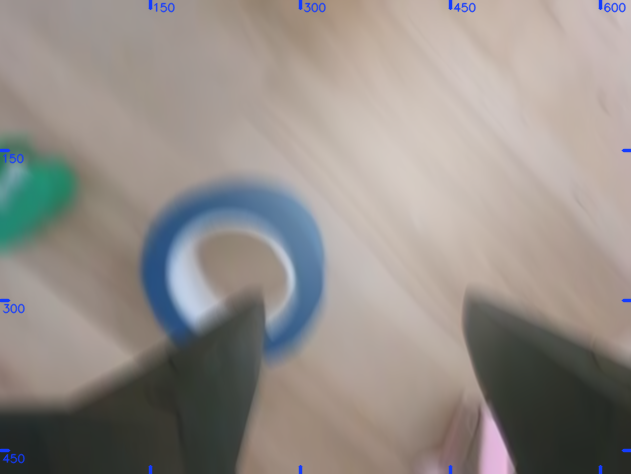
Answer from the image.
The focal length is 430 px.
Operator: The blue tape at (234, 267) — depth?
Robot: 6.7 inches
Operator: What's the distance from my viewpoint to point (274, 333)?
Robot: 5.7 inches
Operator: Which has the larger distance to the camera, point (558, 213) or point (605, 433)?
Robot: point (558, 213)
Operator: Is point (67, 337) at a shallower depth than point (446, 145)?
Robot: no
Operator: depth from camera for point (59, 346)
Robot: 7.3 inches
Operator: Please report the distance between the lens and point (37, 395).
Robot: 7.6 inches
